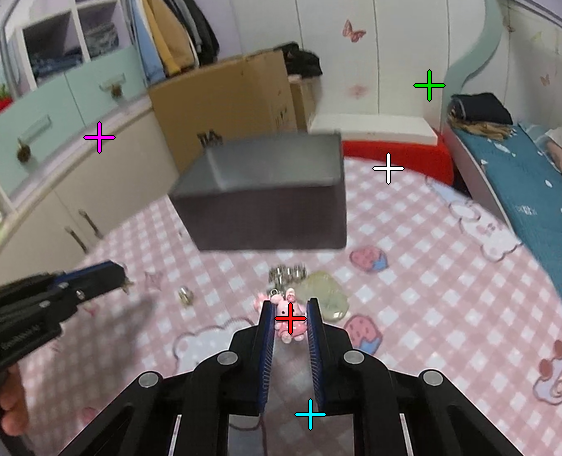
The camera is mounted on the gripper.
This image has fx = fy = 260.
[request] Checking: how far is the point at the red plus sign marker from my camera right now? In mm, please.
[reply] Depth: 137 millimetres.
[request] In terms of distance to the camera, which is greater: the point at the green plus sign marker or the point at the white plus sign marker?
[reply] It would be the point at the green plus sign marker.
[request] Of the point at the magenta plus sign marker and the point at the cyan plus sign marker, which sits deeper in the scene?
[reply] The point at the magenta plus sign marker is further.
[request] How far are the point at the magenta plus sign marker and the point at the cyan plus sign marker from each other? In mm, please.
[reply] Somewhere around 964 millimetres.
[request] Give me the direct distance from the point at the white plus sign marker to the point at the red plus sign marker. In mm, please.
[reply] Looks like 238 millimetres.
